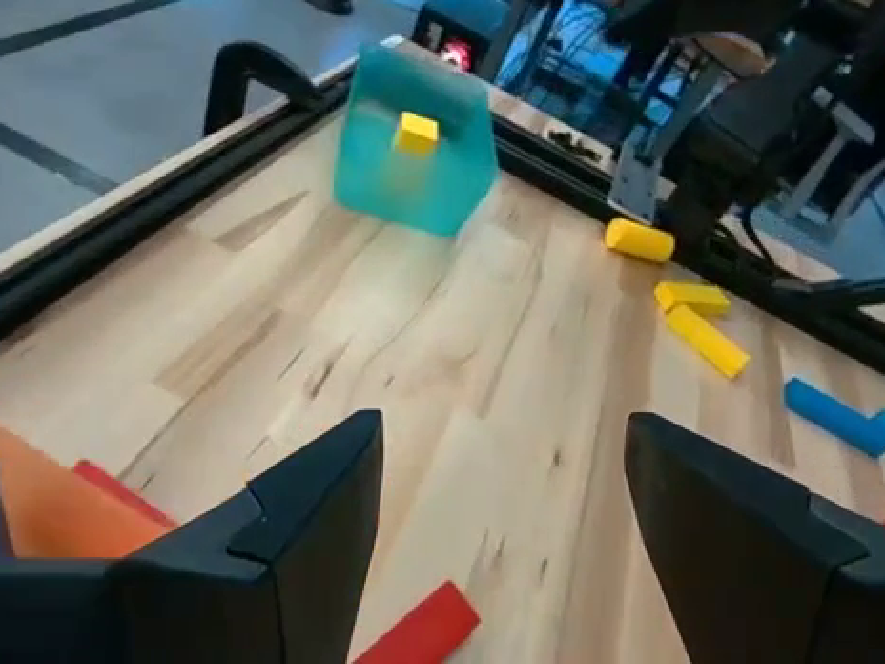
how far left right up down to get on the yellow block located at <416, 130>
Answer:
left by 35 millimeters, up by 35 millimeters
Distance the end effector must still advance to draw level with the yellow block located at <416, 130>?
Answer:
418 millimeters
